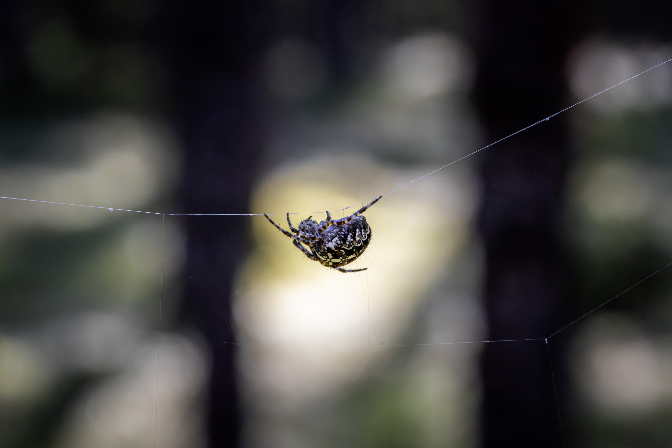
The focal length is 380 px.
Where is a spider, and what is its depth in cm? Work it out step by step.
Location: (332, 238)
Edge pixels: (278, 229), (369, 238)
Apparent span = √((369 - 278)² + (238 - 229)²) = 91 px
Real span ≈ 2.0 cm
Depth = focal length × real span / apparent span = 380 × 2.0 / 91 = 8.4 cm
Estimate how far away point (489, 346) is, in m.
0.10
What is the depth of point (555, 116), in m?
0.10
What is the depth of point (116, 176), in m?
0.09
